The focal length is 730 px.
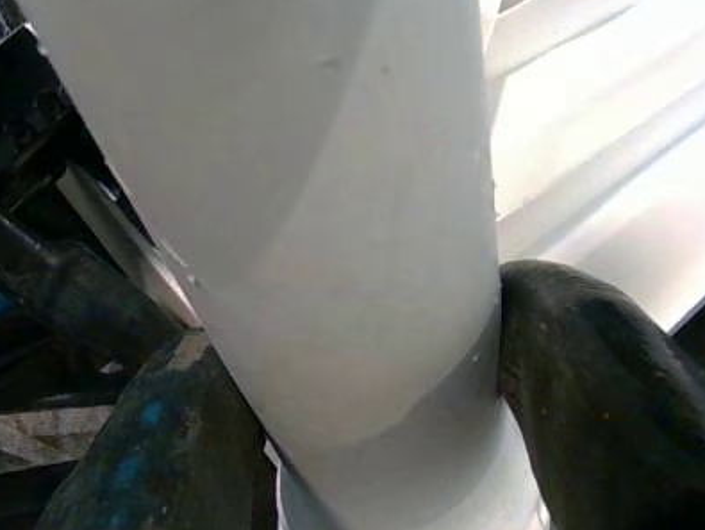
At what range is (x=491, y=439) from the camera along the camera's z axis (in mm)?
92

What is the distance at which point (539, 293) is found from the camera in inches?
3.19

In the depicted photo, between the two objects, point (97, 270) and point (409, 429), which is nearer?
point (409, 429)

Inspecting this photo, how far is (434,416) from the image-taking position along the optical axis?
8.2cm

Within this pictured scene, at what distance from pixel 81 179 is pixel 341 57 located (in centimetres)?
13.5

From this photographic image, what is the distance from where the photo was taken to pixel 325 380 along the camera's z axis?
0.243 feet

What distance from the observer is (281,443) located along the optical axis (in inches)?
3.45

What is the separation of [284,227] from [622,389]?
1.31 inches

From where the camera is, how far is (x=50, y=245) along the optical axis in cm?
16.6

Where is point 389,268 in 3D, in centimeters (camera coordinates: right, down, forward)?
(0.3, 0.0, 6.8)

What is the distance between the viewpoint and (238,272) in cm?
6.5

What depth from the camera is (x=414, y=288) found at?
0.071 metres

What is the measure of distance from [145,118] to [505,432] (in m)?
0.062

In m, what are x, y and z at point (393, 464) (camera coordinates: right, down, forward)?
(0.005, 0.023, 0.086)

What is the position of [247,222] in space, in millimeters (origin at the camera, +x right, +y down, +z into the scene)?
(-9, -4, 61)

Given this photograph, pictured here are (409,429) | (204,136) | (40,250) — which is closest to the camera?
(204,136)

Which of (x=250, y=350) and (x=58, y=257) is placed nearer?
(x=250, y=350)

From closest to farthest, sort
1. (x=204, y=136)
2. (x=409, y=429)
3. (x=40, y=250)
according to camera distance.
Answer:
(x=204, y=136)
(x=409, y=429)
(x=40, y=250)

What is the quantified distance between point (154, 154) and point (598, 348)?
0.044 metres

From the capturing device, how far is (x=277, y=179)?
59mm

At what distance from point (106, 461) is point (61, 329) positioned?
114 millimetres

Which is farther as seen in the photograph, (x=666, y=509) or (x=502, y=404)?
(x=502, y=404)
